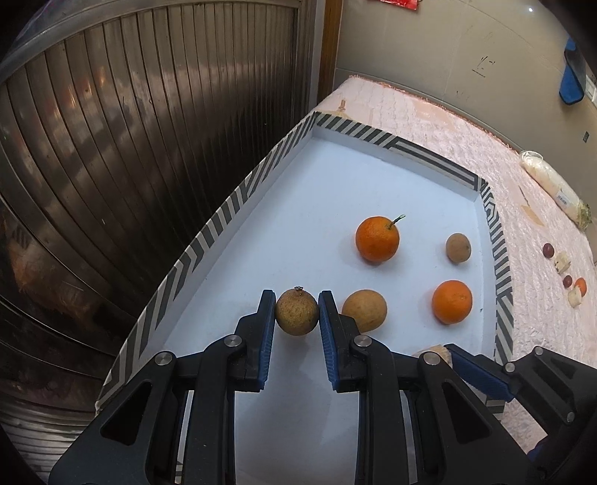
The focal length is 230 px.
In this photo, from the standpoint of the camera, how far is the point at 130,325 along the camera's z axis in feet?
0.895

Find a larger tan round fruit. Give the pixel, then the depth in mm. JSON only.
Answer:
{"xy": [365, 310], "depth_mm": 120}

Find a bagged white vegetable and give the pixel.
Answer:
(552, 185)

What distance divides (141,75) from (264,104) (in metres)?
0.318

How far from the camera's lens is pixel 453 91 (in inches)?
18.89

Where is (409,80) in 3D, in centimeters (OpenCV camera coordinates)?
(36.3, -52.3, 52.8)

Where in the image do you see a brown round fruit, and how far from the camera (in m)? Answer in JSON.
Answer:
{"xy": [297, 312], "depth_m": 0.107}

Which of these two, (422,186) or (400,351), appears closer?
(400,351)

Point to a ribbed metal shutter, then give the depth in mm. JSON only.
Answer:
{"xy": [131, 149], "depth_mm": 197}

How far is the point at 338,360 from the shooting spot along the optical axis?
0.235ft

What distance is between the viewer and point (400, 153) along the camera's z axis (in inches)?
8.87

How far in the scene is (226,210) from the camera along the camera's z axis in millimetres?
146

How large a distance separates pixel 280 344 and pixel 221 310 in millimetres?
43

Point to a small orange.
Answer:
(580,286)

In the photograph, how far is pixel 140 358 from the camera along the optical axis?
98 mm

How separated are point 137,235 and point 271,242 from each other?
0.210 metres

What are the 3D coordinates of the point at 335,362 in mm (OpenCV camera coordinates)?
(14, 41, 71)

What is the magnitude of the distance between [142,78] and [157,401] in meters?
0.286

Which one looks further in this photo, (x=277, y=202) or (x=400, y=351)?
(x=277, y=202)

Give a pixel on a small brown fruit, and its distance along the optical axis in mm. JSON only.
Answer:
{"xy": [458, 247], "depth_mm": 154}

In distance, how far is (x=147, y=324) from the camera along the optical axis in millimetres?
101

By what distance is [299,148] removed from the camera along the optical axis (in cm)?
22.9
